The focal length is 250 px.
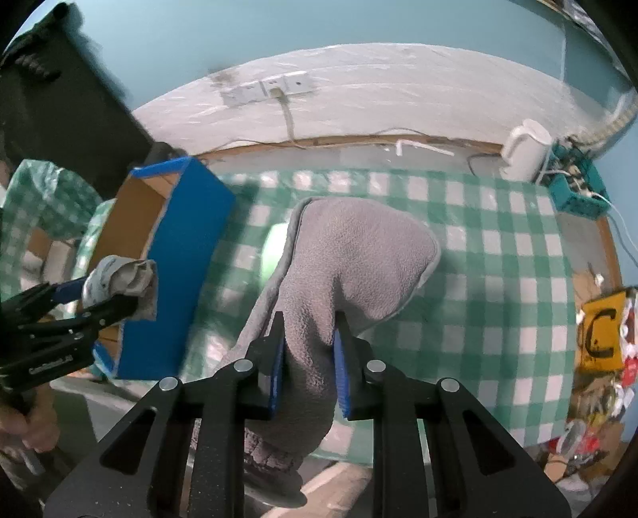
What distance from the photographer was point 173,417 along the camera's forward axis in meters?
0.051

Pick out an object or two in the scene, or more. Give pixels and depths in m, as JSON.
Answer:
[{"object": "grey towel", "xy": [351, 259], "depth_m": 0.112}]

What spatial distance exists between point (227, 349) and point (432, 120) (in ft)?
2.990

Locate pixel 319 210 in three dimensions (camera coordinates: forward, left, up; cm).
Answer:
(13.9, -0.6, 2.7)

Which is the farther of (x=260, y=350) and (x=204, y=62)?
(x=204, y=62)

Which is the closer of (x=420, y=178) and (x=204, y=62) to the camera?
(x=420, y=178)

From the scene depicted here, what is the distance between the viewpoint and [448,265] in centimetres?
28.9

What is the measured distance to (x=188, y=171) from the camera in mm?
276

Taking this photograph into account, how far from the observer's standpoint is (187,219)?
290mm

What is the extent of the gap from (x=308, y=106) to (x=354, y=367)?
2.914ft

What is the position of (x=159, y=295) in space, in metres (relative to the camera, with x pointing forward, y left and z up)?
(0.260, 0.183, -0.046)

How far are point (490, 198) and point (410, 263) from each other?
0.983 feet

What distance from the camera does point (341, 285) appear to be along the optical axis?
0.108 m

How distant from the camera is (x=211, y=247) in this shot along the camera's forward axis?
0.342 m

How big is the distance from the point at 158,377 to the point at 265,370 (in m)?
0.296

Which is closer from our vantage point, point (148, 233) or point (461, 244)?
point (461, 244)

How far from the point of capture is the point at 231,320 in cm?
31.4

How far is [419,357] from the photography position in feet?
0.838
